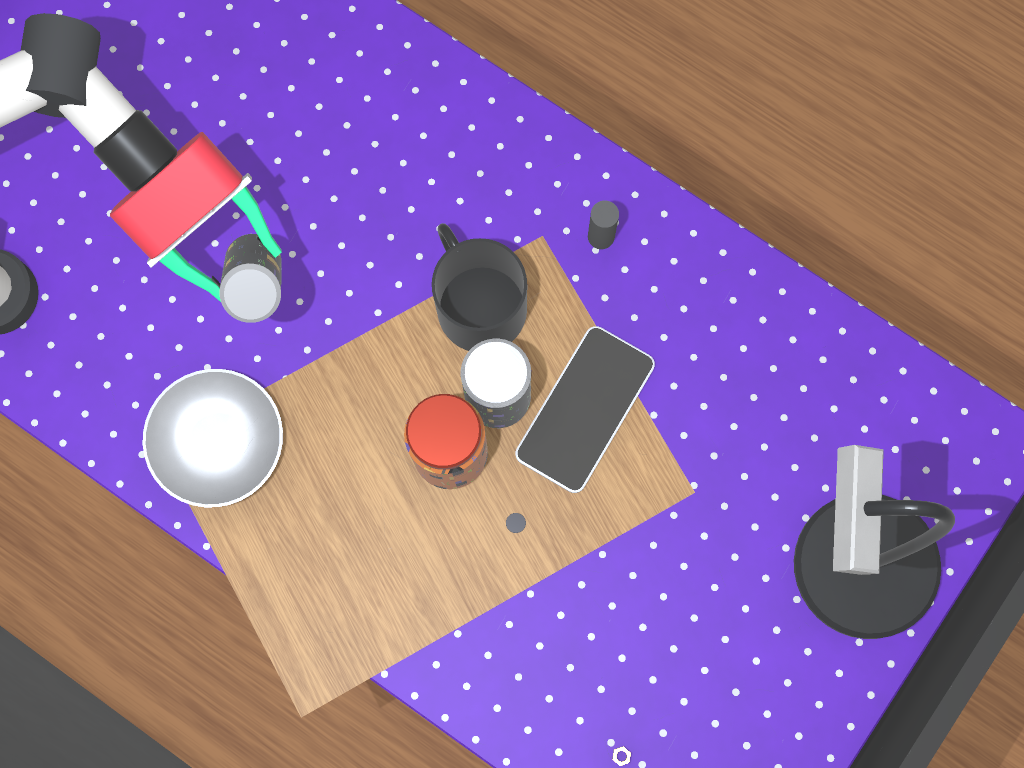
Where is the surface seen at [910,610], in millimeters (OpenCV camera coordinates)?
(385, 219, 1488)

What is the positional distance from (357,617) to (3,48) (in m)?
0.711

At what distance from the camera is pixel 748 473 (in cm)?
153.4

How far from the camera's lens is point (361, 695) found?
2368 mm

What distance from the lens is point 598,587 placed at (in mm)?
1513

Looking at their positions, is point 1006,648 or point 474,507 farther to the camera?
point 1006,648

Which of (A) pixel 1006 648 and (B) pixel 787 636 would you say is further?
(A) pixel 1006 648

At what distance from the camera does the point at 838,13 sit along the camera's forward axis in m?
2.581

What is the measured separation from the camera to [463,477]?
57.79 inches

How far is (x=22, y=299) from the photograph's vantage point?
153.9 cm

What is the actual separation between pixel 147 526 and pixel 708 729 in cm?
121.3

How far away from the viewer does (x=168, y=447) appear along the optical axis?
1534 mm

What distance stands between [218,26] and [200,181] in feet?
1.169

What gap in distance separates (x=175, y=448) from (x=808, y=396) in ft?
2.089

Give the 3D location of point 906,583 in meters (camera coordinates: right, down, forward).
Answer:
(0.383, 0.194, 1.493)

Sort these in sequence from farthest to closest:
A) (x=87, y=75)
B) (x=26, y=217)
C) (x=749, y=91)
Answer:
(x=749, y=91) > (x=26, y=217) > (x=87, y=75)

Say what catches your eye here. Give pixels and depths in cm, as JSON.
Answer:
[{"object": "mug", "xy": [478, 290], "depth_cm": 156.8}, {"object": "cylinder", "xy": [603, 224], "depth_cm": 150.7}]

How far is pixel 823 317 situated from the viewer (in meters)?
1.564
